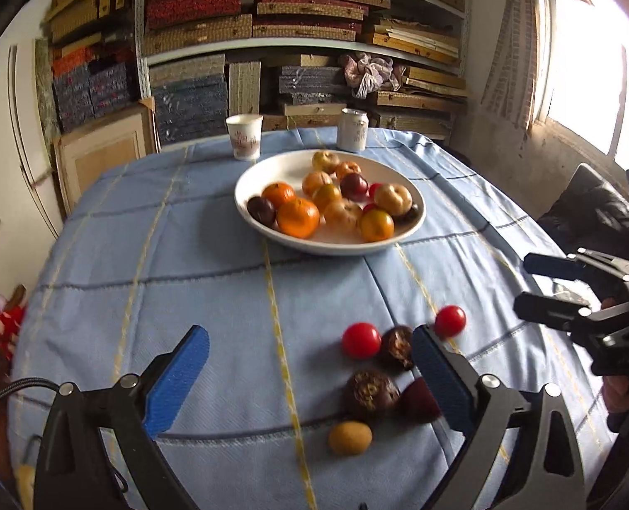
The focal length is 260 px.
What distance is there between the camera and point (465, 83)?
1201 mm

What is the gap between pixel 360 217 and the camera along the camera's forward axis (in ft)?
0.933

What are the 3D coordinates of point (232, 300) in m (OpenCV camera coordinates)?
(-0.079, 0.044, 0.234)

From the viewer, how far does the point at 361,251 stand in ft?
0.838

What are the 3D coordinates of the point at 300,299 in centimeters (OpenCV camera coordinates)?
(-1.3, 4.3, 24.0)

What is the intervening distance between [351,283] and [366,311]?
0.115ft

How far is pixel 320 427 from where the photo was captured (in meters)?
0.156

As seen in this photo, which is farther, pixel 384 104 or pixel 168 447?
pixel 384 104

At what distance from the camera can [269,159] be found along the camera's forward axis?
386mm

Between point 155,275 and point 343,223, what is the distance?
0.726ft

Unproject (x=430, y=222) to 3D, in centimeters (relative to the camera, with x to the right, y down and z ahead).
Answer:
(17.1, -4.8, 34.8)

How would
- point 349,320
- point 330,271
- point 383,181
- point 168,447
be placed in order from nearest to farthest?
point 168,447, point 349,320, point 330,271, point 383,181

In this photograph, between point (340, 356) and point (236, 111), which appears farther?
point (236, 111)

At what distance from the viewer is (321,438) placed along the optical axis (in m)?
0.150

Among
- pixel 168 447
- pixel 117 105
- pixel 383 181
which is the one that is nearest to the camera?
pixel 168 447

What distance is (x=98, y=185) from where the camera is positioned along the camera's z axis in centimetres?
39.6

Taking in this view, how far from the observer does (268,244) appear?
0.961 feet

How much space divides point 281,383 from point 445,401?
0.140 meters

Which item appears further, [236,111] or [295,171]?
[236,111]

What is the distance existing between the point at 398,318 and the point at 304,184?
0.713 feet

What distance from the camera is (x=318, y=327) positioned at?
8.62 inches

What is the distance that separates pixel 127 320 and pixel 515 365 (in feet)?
1.311
